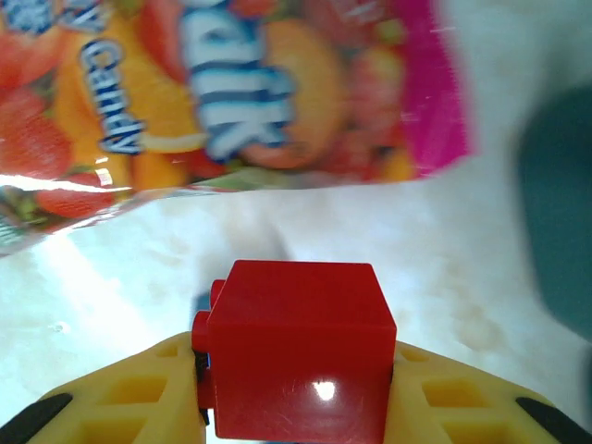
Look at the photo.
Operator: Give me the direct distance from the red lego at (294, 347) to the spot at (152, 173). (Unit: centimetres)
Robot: Approx. 7.4 centimetres
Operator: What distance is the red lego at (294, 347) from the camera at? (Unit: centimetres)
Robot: Approx. 7.4 centimetres
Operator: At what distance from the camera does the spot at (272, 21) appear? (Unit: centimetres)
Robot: Approx. 11.6 centimetres
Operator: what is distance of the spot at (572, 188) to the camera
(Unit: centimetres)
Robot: Approx. 15.8 centimetres
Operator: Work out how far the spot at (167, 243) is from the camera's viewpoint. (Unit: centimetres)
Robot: Approx. 17.3 centimetres
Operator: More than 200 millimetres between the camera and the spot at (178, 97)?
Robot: No
